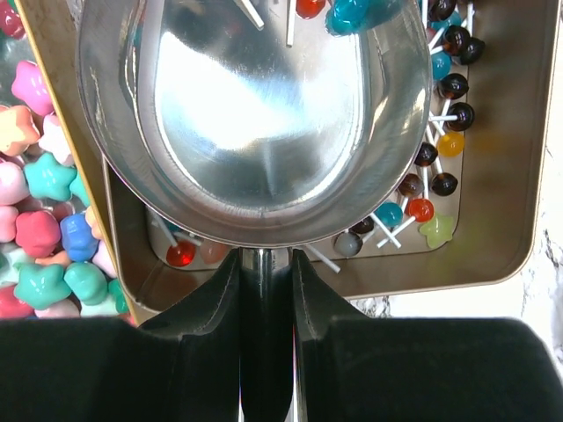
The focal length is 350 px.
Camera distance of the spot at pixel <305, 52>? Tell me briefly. Roughly 14.7 cm from the viewpoint.
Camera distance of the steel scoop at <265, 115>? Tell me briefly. Roughly 14.1 cm from the viewpoint.
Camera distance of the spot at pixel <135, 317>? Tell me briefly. Roughly 14.7 cm from the viewpoint.
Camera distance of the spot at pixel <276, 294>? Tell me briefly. Roughly 11.5 cm from the viewpoint.
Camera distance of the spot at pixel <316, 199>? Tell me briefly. Roughly 13.4 cm from the viewpoint.
